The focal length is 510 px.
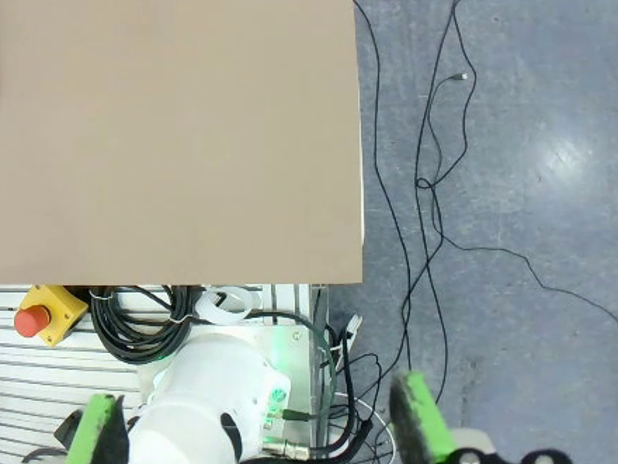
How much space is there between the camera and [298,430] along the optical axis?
622 millimetres

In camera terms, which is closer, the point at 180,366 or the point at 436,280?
the point at 180,366

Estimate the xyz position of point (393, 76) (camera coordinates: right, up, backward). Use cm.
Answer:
(22.9, 41.1, -129.2)

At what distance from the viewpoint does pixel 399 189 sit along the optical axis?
1.33 m

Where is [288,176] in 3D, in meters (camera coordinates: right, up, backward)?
(-0.019, 0.052, -0.474)

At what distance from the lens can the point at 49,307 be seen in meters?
0.60

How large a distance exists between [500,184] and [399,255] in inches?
13.40

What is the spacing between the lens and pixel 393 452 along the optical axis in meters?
1.39

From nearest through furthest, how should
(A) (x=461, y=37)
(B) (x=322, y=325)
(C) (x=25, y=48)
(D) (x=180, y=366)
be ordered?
(C) (x=25, y=48)
(D) (x=180, y=366)
(B) (x=322, y=325)
(A) (x=461, y=37)

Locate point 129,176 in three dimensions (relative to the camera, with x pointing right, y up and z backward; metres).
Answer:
(-0.178, 0.057, -0.484)

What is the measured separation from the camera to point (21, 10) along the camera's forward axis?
0.46 metres

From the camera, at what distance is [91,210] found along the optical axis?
49.2 cm

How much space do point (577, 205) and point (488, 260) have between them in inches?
12.36

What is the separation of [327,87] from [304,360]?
338mm

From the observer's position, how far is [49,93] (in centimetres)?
47.4

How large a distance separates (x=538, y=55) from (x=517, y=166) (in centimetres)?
32.1

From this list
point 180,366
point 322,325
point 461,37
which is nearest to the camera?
point 180,366

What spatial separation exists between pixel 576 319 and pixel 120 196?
1.34 m

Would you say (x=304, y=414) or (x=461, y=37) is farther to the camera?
(x=461, y=37)

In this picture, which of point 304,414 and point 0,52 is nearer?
point 0,52

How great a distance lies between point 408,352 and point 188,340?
2.970 feet

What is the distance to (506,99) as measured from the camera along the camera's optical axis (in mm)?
1279

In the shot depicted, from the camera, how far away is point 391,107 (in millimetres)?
1306
